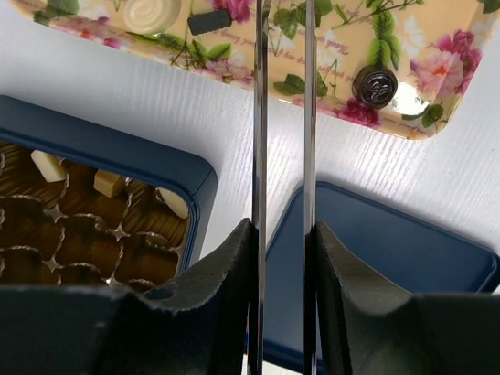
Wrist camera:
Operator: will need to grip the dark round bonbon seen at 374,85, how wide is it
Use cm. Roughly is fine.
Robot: around 3 centimetres
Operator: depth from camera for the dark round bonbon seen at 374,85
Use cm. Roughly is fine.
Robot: around 23 centimetres
